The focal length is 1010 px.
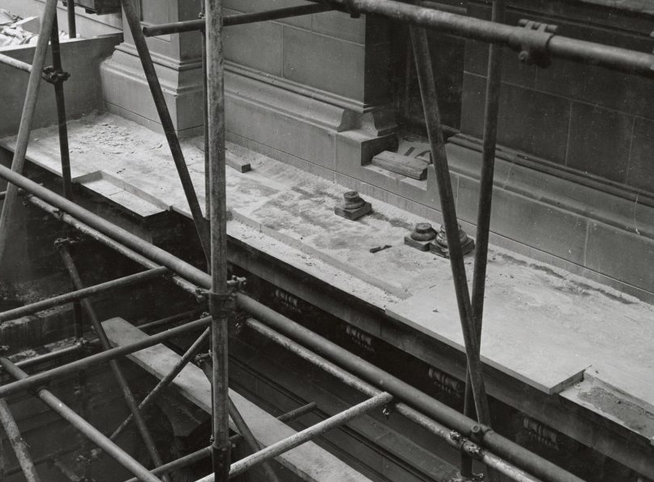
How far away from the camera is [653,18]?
314 cm

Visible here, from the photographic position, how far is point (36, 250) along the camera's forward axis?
11.1 metres

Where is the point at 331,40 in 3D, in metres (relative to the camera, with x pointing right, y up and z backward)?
(0.05, 1.90, -9.54)

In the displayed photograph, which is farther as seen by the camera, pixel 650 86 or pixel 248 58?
pixel 248 58

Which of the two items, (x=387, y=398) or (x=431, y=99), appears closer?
(x=431, y=99)

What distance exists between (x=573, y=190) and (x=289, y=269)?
2358 mm

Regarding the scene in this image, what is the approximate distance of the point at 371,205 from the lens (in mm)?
9107

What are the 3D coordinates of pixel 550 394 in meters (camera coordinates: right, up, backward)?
(1.40, -0.96, -6.33)

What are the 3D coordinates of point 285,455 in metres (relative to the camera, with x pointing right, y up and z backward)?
(-0.29, -1.49, -7.03)

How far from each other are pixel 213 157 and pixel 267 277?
13.9 ft

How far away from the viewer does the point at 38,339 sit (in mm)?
10342

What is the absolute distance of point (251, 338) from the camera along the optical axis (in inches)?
376

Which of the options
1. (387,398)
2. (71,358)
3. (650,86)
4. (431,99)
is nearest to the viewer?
(431,99)

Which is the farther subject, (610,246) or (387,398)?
(610,246)

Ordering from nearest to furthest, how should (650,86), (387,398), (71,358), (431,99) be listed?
1. (431,99)
2. (387,398)
3. (650,86)
4. (71,358)

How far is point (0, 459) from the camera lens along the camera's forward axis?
21.8 ft

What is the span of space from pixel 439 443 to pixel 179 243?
344 centimetres

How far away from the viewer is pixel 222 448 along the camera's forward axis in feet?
16.8

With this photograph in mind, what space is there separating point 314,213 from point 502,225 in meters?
1.77

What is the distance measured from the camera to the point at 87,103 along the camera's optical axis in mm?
12000

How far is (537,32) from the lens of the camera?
338cm

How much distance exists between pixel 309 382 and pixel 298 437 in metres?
3.80

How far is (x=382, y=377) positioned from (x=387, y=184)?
4.23 meters
